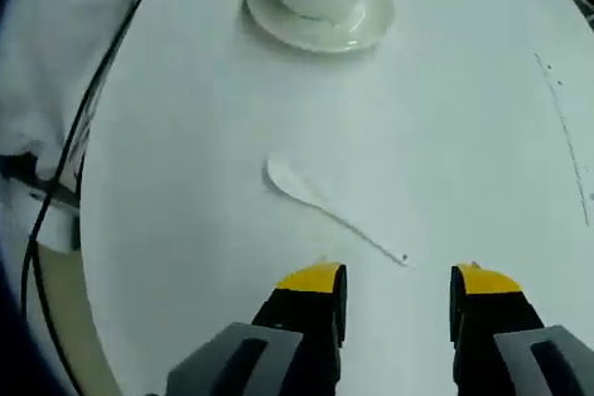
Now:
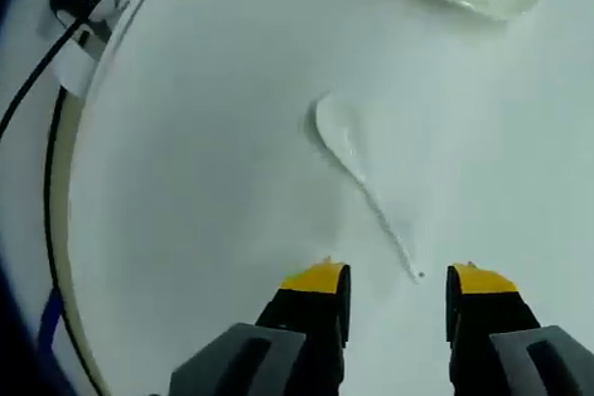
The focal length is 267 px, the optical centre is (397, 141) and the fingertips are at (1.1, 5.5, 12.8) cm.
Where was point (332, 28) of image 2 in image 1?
[251, 106]
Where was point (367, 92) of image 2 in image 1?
[298, 142]
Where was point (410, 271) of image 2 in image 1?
[396, 258]
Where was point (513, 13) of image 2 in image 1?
[380, 34]
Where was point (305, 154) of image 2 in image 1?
[270, 203]
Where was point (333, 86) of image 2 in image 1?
[269, 145]
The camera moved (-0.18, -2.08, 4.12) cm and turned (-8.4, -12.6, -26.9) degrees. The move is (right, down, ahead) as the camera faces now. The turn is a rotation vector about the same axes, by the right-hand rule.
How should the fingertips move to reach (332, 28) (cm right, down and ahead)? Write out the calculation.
Match in image 1: (251, 106)
Lens distortion: too large to triangulate
Depth by eye ~ 14.3 cm
Right of the camera ~ -3.8 cm
Down from the camera ~ -6.6 cm
From the fingertips = (right, down, depth) - fingertips = (-3.8, -6.6, 14.3) - (1.1, 5.5, 12.8) = (-4.9, -12.1, 1.5) cm
Between the fingers? no
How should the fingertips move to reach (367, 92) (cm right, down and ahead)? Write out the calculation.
Match in image 1: (298, 142)
Lens distortion: too large to triangulate
Depth by eye ~ 14.8 cm
Right of the camera = (x - centre x) * depth / focal length = (367 - 397) * 14.8 / 267 = -1.7 cm
Down from the camera = (y - centre y) * depth / focal length = (92 - 141) * 14.8 / 267 = -2.7 cm
From the fingertips = (right, down, depth) - fingertips = (-1.7, -2.7, 14.8) - (1.1, 5.5, 12.8) = (-2.8, -8.2, 2.0) cm
Between the fingers? no
